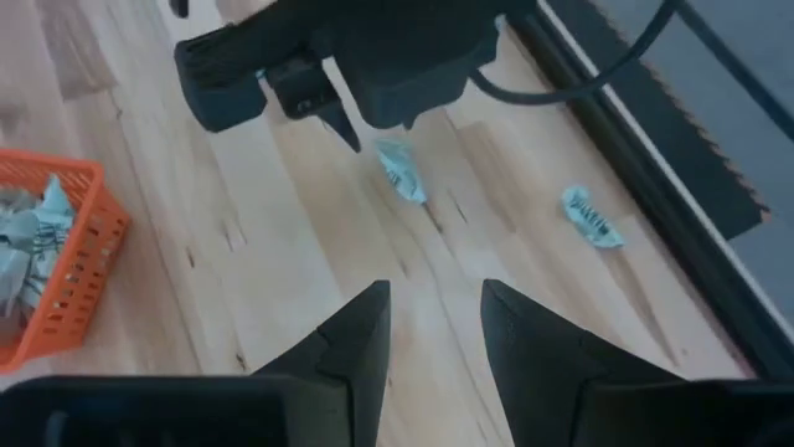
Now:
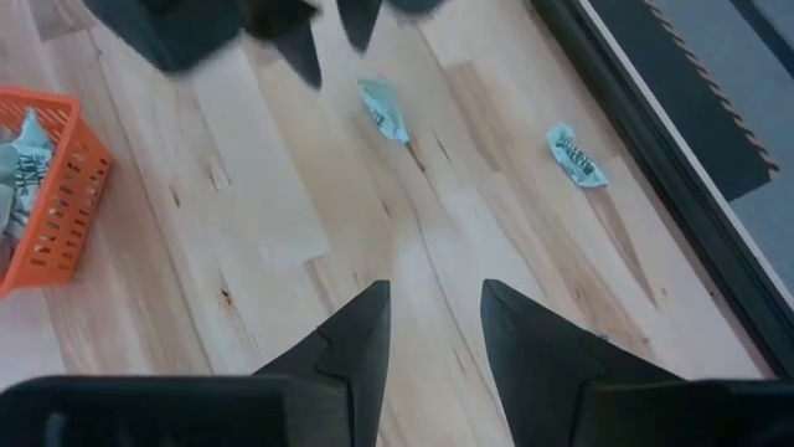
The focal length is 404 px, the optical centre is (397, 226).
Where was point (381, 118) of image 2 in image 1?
[397, 178]
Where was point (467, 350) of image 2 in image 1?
[489, 418]
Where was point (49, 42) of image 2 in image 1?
[70, 103]
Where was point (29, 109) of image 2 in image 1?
[52, 175]
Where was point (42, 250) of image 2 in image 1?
[54, 317]
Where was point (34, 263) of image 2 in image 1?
[46, 332]
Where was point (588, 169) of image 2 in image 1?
[604, 229]
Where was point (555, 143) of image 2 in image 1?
[569, 203]
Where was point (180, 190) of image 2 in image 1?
[195, 250]
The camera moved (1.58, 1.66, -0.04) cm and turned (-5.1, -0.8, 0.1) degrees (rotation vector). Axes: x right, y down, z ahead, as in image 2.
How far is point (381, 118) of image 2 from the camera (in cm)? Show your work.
Match in image 1: (397, 178)
Lens distortion: small
Corrected for the turn = (397, 178) rotated by (5.1, 0.8, -0.1) degrees = (403, 141)
Shift in y = 141 − 118 = 23 px
Pixels from centre = 141 − 226 = -85 px
Depth = (focal length × move down − pixels from centre × move ahead) / shift = (404 × 1.66 − (-85) × (-0.04)) / 23 = (670.64 − 3.4) / 23 = 667.24 / 23 = 29.0 cm
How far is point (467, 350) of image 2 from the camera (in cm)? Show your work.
Match in image 1: (489, 418)
Lens distortion: small
Corrected for the turn = (489, 418) rotated by (5.1, 0.8, -0.1) degrees = (492, 376)
Shift in y = 376 − 350 = 26 px
Pixels from centre = 376 − 226 = 150 px
Depth = (focal length × move down − pixels from centre × move ahead) / shift = (404 × 1.66 − 150 × (-0.04)) / 26 = (670.64 − (-6)) / 26 = 676.64 / 26 = 26.0 cm
